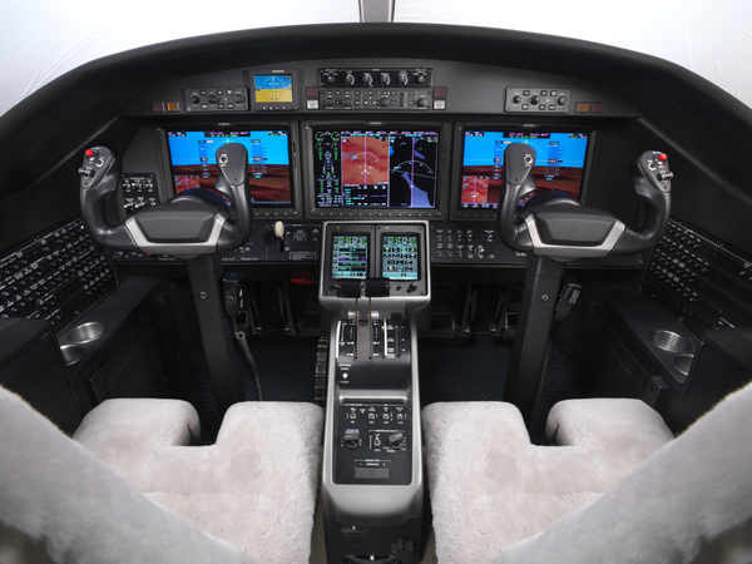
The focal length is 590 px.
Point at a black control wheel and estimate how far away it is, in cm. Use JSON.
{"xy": [177, 214], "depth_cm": 114.3}
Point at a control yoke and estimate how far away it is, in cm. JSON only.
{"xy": [560, 246], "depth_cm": 113.8}
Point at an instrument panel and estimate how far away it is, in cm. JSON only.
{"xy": [370, 149], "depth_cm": 158.0}
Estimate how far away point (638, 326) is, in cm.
139.8
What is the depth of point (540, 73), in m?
1.465
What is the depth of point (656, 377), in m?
1.252
